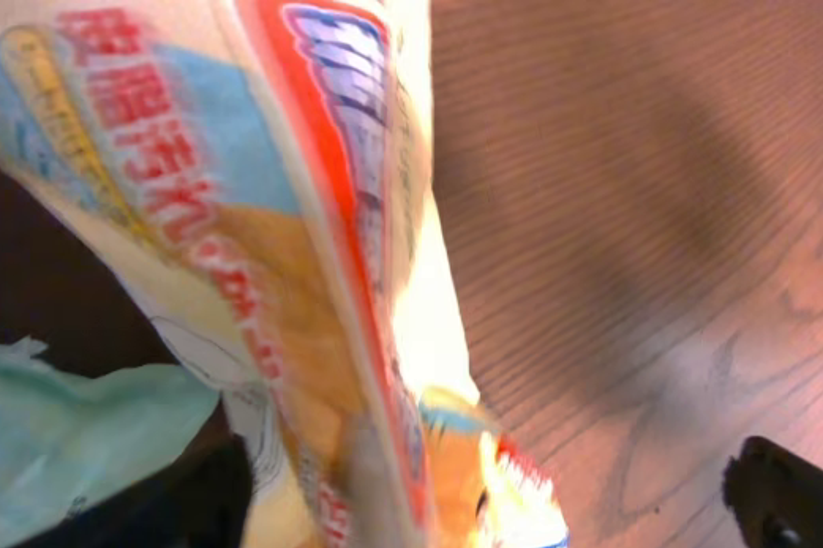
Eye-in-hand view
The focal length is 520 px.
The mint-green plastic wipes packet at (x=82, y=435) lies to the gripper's left.
